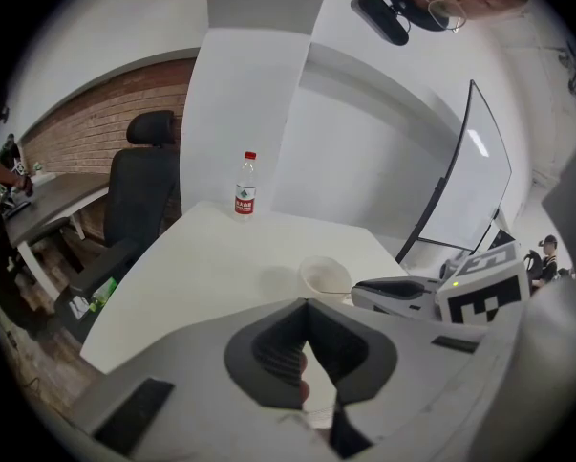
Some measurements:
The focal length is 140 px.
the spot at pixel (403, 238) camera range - 98.1 centimeters
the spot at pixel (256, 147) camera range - 46.8 centimeters
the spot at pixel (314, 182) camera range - 72.8 centimeters
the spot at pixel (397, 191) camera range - 76.8 centimeters
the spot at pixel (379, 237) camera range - 95.8 centimeters
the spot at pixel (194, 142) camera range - 44.2 centimeters
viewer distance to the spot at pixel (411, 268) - 115.7 centimeters
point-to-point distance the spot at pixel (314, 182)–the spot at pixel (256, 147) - 36.5 centimeters
